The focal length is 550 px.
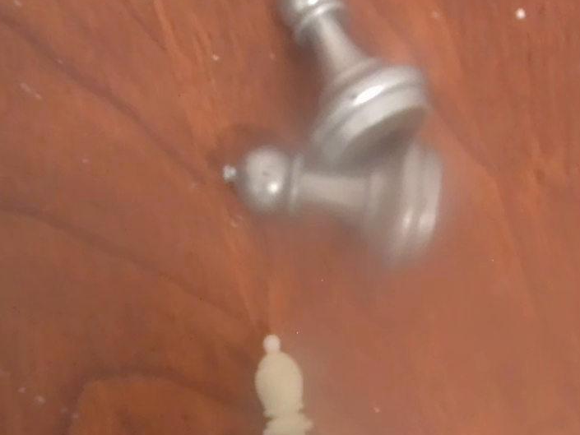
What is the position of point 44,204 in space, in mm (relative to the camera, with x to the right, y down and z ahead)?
(-52, -2, 115)

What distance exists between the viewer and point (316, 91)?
12.8 centimetres

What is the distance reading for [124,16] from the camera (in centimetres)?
12.2

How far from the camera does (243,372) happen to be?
119mm

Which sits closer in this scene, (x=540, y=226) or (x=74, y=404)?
(x=74, y=404)

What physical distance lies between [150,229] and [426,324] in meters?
0.07

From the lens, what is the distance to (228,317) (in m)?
0.12

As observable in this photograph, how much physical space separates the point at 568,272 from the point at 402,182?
5.2cm

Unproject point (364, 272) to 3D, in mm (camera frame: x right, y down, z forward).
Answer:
(17, 12, 126)

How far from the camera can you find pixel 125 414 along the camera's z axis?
11.3 cm

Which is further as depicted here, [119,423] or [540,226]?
[540,226]

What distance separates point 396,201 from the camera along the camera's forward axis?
117 mm

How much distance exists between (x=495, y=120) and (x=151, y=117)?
0.266 feet

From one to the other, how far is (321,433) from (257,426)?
0.048 ft

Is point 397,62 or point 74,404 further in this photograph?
point 397,62

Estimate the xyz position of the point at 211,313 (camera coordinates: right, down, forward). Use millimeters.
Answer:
(-17, 20, 119)

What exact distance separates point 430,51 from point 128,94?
2.78 inches

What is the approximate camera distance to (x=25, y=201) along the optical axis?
115 millimetres

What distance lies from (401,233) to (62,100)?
0.251 feet

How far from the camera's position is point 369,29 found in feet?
0.43

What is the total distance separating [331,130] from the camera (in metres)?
0.11
